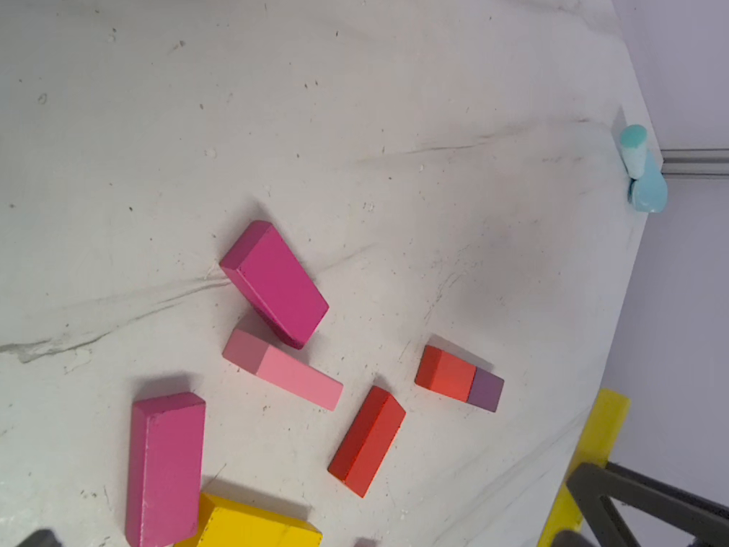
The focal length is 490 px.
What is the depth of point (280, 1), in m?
0.228
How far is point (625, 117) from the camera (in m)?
0.573
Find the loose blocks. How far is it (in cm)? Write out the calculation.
Position in the image: (165, 470)
Opposite edges: (128, 472), (201, 475)
Size in the image = √((201 − 128)² + (475 − 472)²) = 73 px
True size ≈ 3.1 cm
Depth = focal length × true size / size in the image = 490 × 3.1 / 73 = 20.8 cm
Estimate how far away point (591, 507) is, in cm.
24.4
